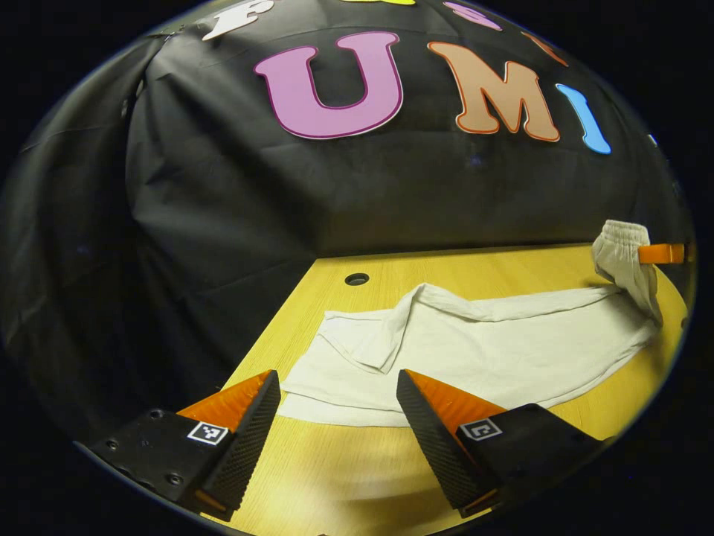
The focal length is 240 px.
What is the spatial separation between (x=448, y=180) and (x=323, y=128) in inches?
11.37

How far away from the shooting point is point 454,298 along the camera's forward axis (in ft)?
1.09

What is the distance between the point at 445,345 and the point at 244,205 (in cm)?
52.8

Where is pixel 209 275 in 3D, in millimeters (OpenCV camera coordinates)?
(-404, 21, 563)

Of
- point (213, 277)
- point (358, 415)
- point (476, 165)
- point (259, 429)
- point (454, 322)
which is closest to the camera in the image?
point (259, 429)

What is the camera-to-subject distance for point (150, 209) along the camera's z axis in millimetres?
429

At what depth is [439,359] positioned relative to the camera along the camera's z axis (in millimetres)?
254

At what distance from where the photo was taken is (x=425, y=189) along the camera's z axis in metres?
0.48

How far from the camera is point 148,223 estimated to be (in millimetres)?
439

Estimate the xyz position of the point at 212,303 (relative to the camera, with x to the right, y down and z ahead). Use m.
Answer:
(-0.424, 0.118, 0.601)

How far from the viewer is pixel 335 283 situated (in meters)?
0.52

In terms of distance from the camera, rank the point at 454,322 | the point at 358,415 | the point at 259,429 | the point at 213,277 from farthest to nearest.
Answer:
the point at 213,277
the point at 454,322
the point at 358,415
the point at 259,429

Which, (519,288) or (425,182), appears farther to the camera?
(425,182)

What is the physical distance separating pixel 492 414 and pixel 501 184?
0.53 metres

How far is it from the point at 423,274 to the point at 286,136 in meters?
0.45

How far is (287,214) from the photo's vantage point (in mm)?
532

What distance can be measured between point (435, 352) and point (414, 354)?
26mm

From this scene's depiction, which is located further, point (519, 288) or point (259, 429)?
point (519, 288)

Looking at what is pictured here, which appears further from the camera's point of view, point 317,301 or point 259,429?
point 317,301

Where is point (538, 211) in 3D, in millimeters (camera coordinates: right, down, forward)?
(446, -158, 443)

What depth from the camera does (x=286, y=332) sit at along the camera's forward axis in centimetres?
36.6

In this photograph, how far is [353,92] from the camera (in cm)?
35.3

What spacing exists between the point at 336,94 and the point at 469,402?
1.803 feet
